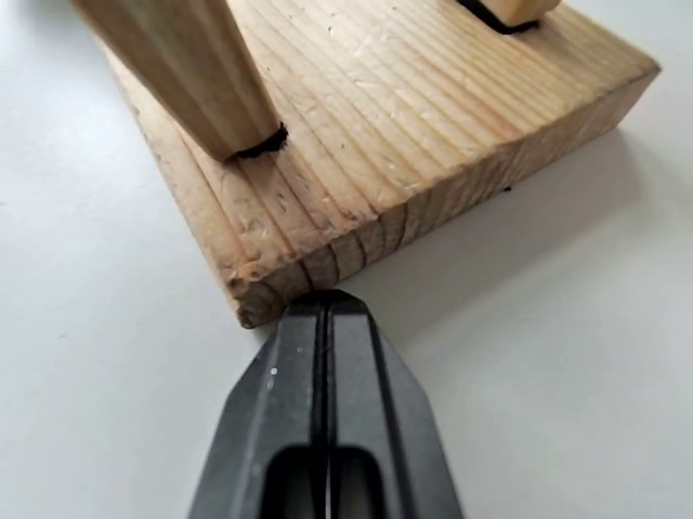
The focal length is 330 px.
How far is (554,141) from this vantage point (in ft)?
0.361

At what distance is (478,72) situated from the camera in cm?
10.9

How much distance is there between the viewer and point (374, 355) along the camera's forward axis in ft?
0.223

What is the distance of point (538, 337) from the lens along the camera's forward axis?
0.096m

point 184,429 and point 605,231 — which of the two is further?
point 605,231

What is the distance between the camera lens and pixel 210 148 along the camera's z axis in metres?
0.088

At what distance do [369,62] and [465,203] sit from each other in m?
0.058

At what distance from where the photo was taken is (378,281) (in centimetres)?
10.4

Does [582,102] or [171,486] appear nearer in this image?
[171,486]

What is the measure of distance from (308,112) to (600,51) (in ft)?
0.347

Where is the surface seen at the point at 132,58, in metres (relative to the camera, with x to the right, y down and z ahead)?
(-0.038, -0.041, 0.061)

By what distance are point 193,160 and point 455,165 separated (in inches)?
2.91

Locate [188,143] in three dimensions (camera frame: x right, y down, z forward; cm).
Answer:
(-4.2, -3.9, 9.5)

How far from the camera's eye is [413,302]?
0.100 metres

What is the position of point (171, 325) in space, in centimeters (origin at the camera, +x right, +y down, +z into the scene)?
(-4.9, 1.4, 9.9)

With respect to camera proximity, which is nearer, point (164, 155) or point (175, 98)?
point (175, 98)

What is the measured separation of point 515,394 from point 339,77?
4.34 inches

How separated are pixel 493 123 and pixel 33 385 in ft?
0.506

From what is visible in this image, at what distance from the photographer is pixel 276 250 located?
80 mm

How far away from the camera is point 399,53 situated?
115mm

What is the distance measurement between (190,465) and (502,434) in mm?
80
